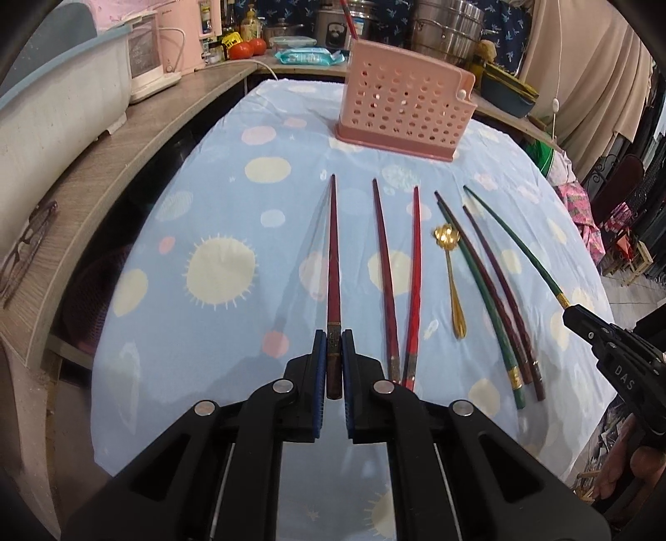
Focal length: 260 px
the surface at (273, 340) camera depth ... 17.1 cm
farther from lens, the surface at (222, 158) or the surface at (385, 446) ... The surface at (222, 158)
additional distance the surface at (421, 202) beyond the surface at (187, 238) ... 6.3 cm
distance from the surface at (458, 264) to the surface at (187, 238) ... 25.9 cm
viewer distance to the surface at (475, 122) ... 50.9 cm
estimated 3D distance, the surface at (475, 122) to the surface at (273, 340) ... 68.8 cm
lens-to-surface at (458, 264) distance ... 23.0 cm
